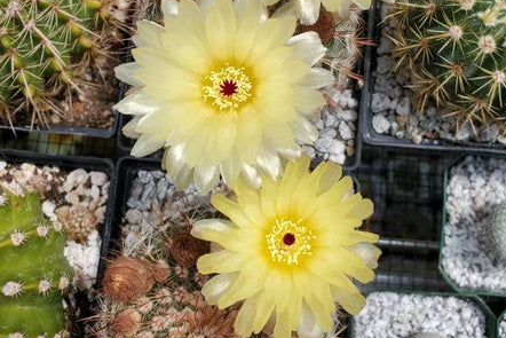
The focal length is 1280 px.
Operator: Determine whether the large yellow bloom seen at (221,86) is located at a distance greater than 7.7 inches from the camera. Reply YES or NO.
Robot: YES
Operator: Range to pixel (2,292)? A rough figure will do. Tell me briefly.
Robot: About 20 inches.
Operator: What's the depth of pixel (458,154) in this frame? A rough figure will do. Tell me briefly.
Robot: Approximately 23 inches.
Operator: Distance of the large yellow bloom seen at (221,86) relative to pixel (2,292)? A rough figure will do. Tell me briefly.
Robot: Straight line: 5 inches.
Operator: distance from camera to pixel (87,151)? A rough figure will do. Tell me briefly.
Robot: 24 inches or so.
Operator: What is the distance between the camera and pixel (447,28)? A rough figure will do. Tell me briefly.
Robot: About 20 inches from the camera.
